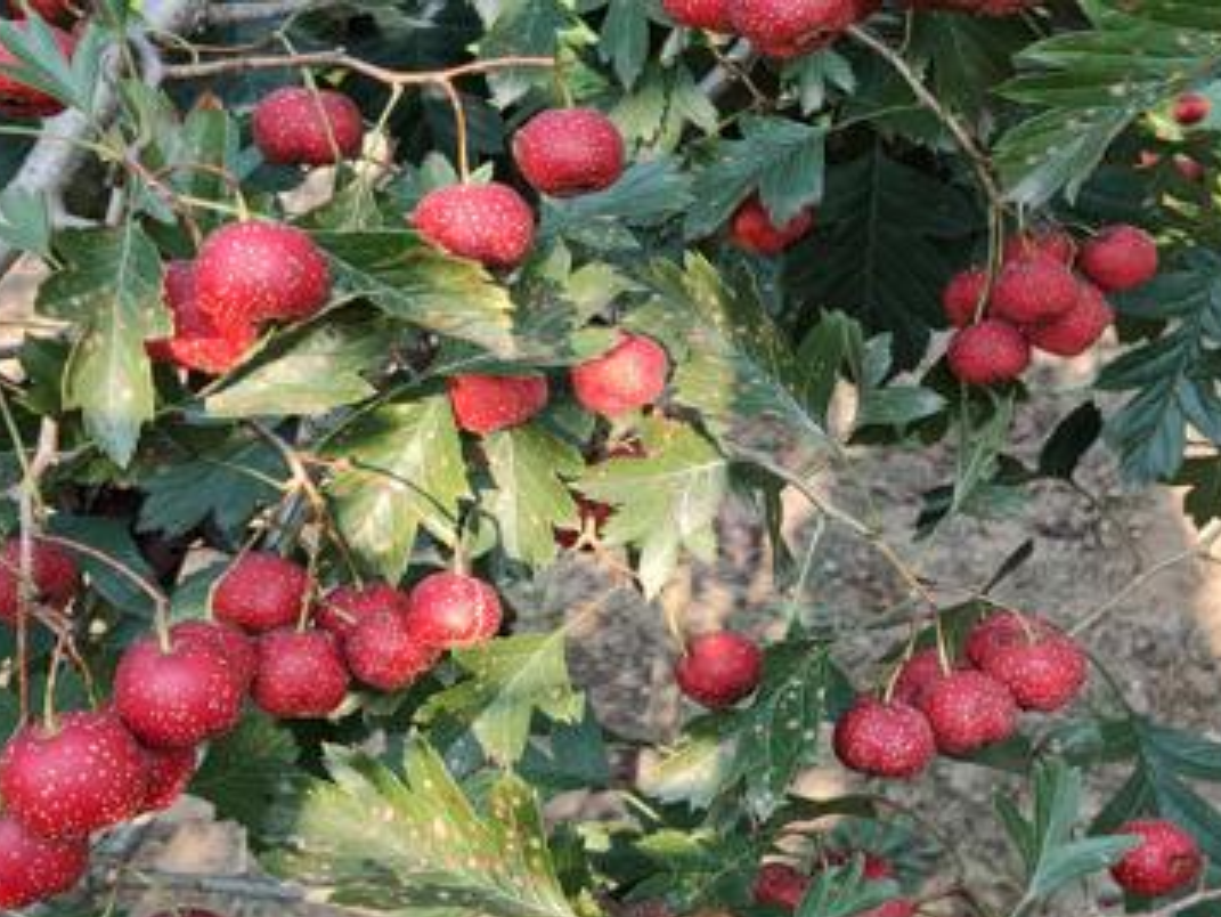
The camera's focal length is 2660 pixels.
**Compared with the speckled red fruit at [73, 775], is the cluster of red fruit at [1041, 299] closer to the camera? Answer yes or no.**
No.

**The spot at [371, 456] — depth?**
Around 46.8 cm.

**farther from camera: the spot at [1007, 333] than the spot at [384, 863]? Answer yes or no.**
Yes.

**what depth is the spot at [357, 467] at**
Around 45.9 cm.

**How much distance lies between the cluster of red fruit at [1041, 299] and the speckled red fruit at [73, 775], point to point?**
Around 25.3 cm.

